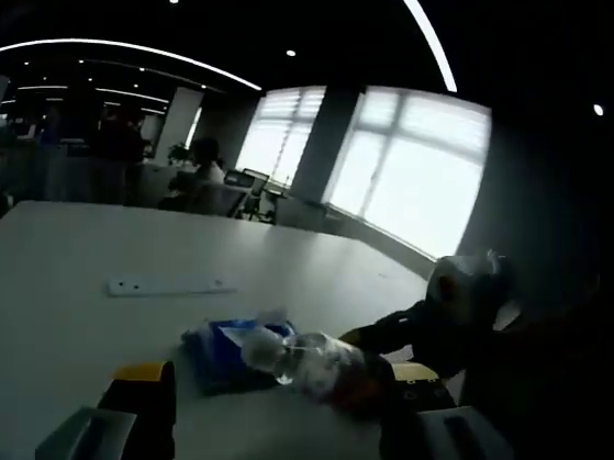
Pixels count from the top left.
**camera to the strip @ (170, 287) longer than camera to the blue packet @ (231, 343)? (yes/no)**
yes

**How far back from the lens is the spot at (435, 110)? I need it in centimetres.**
about 194.9cm

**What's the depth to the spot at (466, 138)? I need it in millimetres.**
about 1732mm

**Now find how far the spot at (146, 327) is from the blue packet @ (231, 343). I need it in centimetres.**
about 14.4cm

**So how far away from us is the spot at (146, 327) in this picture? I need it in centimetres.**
about 27.4cm

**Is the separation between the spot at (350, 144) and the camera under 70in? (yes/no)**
no

